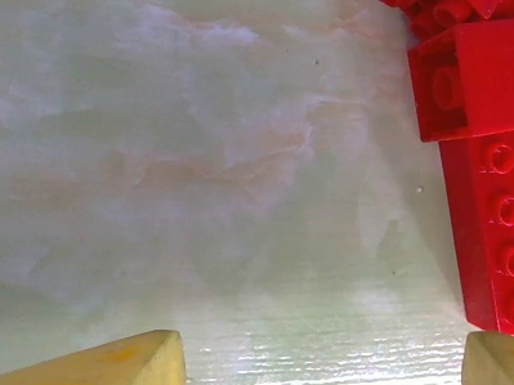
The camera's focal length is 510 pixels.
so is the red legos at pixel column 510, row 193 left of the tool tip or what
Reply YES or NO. NO
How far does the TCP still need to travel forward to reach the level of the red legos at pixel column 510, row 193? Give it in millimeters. Approximately 64mm
